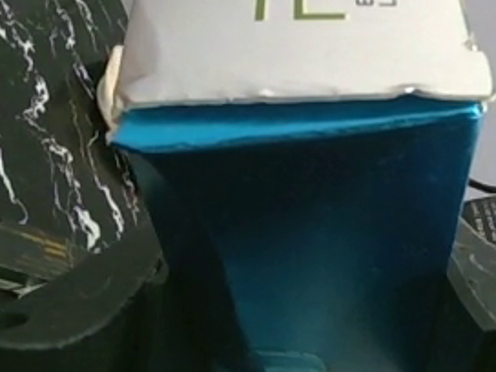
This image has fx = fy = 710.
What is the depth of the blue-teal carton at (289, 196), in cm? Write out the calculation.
Actual size ≈ 3.5 cm
Endpoints: (146, 199), (461, 194)
Apparent size = √((461 − 146)² + (199 − 194)²) = 315 px
Depth = focal length × actual size ÷ apparent size = 710 × 3.5 ÷ 315 = 7.9 cm
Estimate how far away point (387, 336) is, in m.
0.102
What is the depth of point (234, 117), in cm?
7.3
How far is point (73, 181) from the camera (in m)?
0.716
